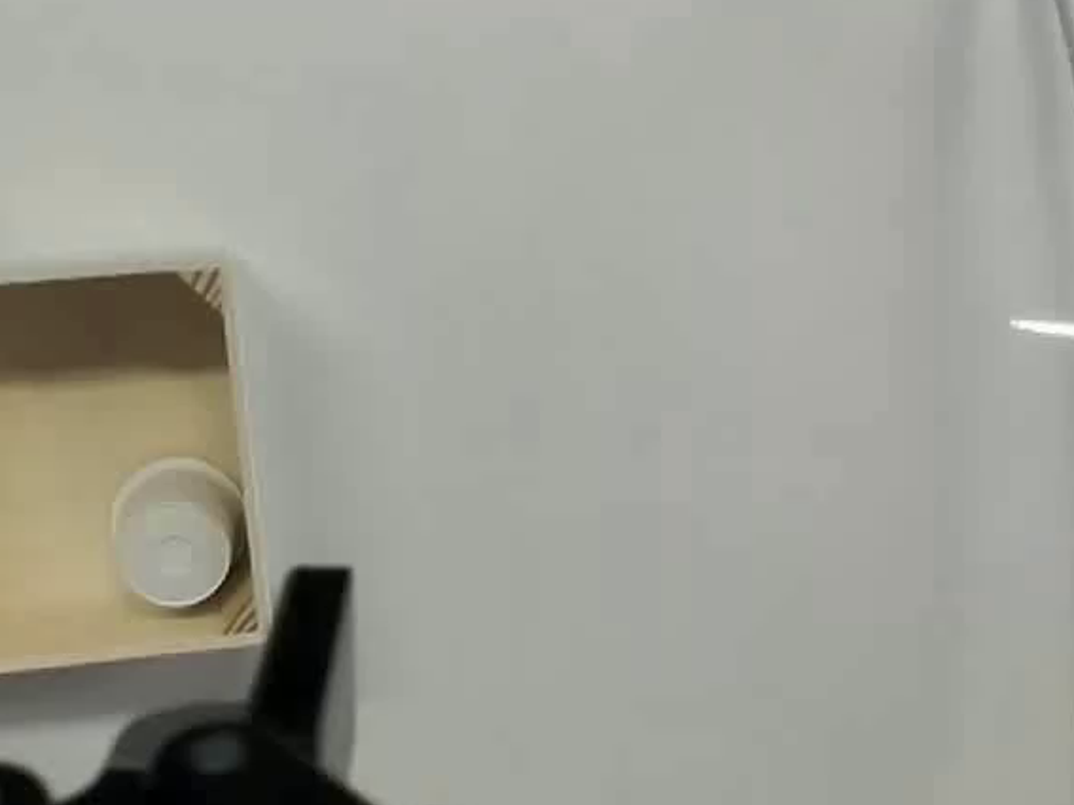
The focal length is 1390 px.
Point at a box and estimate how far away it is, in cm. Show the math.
Location: (23, 383)
Edges: (18, 273), (58, 665)
Size in pixels = sqrt((58 - 18)^2 + (665 - 273)^2) = 394 px
Physical size ≈ 14.0 cm
Distance from the camera = focal length * physical size / size in pixels = 1390 * 14.0 / 394 = 49.4 cm
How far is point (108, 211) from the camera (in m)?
0.50
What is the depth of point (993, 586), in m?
0.58
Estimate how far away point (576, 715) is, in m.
0.56
